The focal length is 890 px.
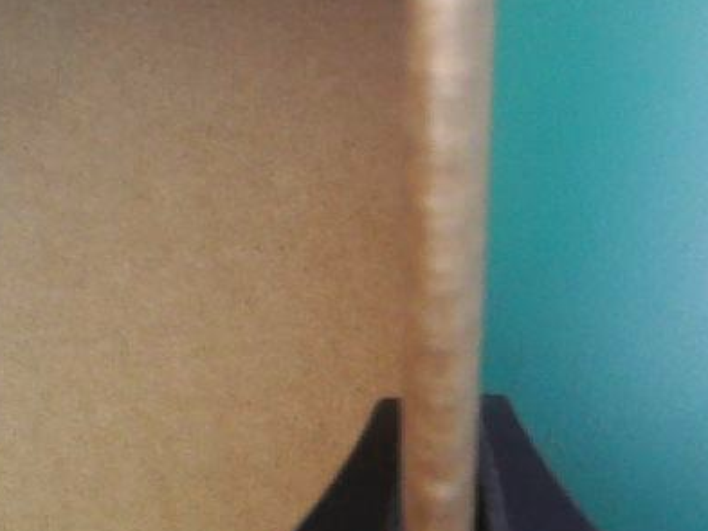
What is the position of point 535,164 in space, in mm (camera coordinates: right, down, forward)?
(93, -52, 449)

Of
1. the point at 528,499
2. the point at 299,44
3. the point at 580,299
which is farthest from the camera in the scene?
the point at 580,299

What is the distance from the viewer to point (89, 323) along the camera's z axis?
18.9 cm

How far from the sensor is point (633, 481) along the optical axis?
1.229 ft

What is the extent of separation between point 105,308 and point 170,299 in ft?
0.046

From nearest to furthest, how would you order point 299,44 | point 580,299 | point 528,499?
1. point 528,499
2. point 299,44
3. point 580,299

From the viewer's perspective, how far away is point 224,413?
18.9cm

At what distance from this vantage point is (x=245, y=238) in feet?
0.583

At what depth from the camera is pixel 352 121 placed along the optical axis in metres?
0.168

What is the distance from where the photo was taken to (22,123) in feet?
0.590

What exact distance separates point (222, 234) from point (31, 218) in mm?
39

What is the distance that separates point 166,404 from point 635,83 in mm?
329

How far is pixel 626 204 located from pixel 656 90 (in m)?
0.063

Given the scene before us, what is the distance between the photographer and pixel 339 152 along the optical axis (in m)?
0.169

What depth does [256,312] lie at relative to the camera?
18.2cm

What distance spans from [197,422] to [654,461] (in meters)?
0.247

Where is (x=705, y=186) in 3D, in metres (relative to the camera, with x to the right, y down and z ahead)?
(0.164, -0.037, 0.403)

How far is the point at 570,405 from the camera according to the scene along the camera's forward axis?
0.399 metres

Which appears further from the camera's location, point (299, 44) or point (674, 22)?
point (674, 22)

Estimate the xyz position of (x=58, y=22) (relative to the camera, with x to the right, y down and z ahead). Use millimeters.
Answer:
(-56, -46, 174)

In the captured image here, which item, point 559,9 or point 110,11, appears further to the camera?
point 559,9

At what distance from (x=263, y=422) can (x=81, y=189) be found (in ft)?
0.194

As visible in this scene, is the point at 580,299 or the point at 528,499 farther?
the point at 580,299
